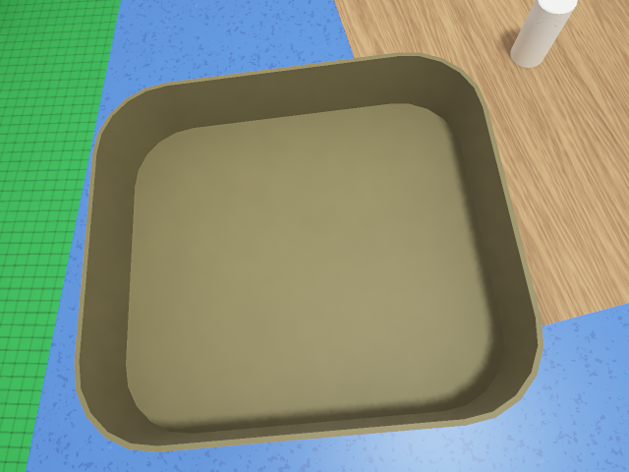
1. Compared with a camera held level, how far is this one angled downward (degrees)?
Approx. 71 degrees
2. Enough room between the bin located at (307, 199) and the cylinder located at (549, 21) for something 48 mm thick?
Yes
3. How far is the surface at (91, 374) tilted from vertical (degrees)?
Approx. 0 degrees
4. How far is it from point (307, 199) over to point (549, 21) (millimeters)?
Approx. 198 mm
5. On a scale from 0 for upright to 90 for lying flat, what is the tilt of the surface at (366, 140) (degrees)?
Approx. 90 degrees
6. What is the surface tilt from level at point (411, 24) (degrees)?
Approx. 0 degrees
